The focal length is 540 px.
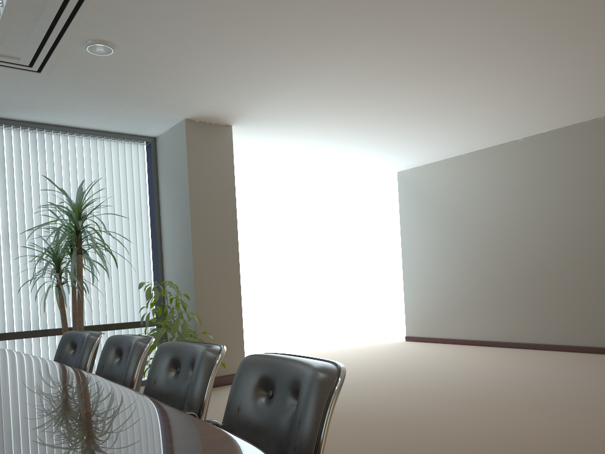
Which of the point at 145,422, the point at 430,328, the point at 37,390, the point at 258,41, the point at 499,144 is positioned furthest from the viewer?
the point at 430,328

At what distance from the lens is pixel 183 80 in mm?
5096

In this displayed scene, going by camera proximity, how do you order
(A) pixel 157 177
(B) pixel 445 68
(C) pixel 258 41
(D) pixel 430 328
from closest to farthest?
(C) pixel 258 41 < (B) pixel 445 68 < (A) pixel 157 177 < (D) pixel 430 328

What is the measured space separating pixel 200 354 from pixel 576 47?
436 centimetres

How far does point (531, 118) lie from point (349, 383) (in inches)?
160

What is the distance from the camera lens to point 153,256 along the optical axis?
6.74 meters

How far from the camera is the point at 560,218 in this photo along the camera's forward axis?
290 inches

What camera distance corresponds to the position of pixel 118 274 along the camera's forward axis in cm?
645

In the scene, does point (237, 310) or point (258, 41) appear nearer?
point (258, 41)

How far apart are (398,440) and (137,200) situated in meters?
4.51

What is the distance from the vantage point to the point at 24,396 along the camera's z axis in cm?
195

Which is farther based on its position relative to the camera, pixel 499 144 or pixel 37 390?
pixel 499 144

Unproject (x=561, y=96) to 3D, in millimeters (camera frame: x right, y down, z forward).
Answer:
(2873, -1435, 6153)

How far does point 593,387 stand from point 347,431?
2584mm

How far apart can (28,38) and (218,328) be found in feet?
11.1

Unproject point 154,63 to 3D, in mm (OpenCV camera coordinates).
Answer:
(-1248, -1364, 4696)

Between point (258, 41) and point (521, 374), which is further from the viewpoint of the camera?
point (521, 374)

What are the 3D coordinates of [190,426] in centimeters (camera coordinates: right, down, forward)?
(-30, 53, 137)

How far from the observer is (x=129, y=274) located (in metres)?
6.50

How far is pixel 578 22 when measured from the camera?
4397 millimetres

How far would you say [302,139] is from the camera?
7.28 m

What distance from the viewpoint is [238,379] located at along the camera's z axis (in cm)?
196

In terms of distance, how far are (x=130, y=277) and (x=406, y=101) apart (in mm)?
3800
